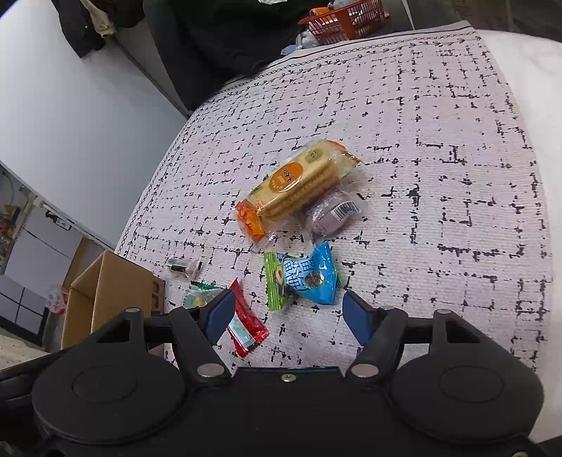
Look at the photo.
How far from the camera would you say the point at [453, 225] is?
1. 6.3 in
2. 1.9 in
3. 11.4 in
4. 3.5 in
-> 1
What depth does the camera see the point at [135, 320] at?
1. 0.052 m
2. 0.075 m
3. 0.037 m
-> 2
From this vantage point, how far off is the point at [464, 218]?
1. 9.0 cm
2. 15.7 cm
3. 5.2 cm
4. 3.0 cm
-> 2
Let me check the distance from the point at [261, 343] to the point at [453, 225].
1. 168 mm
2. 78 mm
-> 1
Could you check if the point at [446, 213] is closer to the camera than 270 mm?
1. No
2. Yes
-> 2
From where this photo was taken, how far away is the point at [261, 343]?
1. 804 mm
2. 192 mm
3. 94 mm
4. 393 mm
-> 2
